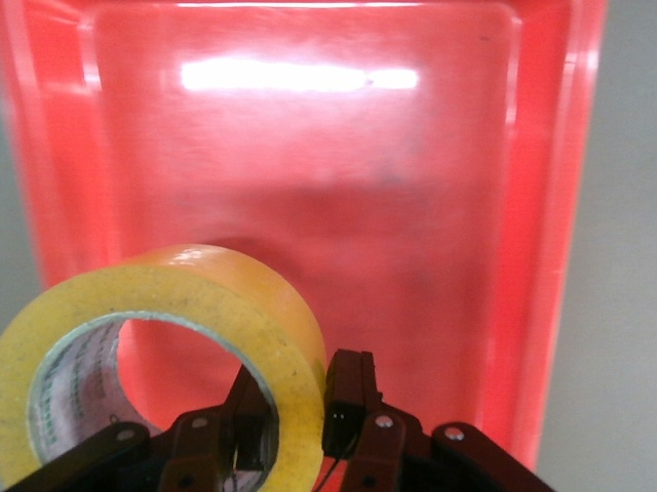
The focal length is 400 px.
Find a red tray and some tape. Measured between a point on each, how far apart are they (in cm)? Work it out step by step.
Red tray: at (384, 149), depth: about 20.4 cm
Tape: at (60, 384), depth: about 13.8 cm
Difference in the image plane: about 15.8 cm
Depth difference = 20.4 - 13.8 = 6.6 cm
Total distance = sqrt(difference in the image plane^2 + depth difference^2) = sqrt(15.8^2 + 6.6^2) = 17.1 cm
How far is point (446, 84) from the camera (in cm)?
19.6
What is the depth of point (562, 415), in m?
0.252
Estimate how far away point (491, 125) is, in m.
0.201
